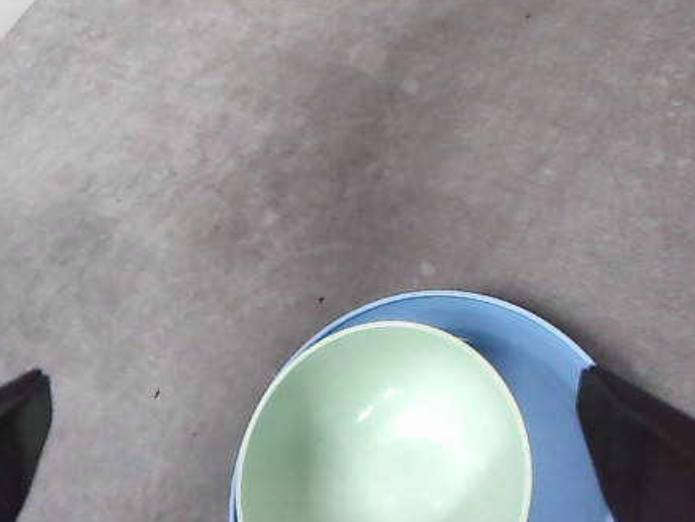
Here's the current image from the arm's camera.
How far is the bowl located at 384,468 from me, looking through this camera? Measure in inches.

approximately 14.9 inches

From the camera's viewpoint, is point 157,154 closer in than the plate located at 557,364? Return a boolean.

false

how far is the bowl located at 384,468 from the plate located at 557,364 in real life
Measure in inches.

approximately 4.0 inches

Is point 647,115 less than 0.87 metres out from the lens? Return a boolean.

true

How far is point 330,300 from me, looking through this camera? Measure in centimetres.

approximately 44.3 centimetres

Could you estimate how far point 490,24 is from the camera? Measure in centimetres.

approximately 50.0 centimetres

